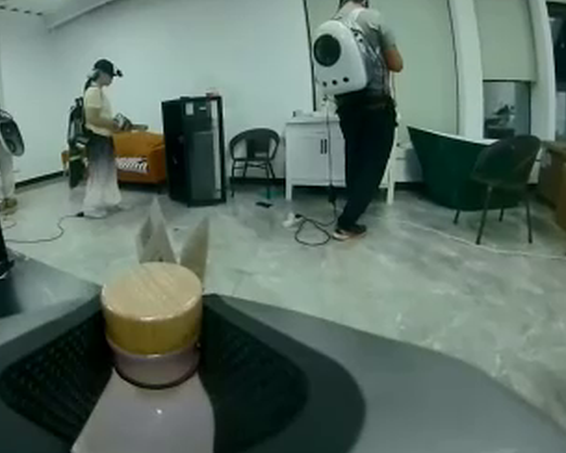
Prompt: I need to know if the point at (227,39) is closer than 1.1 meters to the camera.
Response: No.

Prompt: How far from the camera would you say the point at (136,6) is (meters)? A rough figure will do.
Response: ~2.55 meters.

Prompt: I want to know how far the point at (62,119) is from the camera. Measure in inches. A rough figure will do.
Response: ~134 inches.

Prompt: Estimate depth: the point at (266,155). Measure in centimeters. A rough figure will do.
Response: ~299 centimeters.

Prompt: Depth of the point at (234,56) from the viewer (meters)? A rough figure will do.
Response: ~2.77 meters.

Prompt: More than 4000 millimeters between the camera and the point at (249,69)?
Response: No.

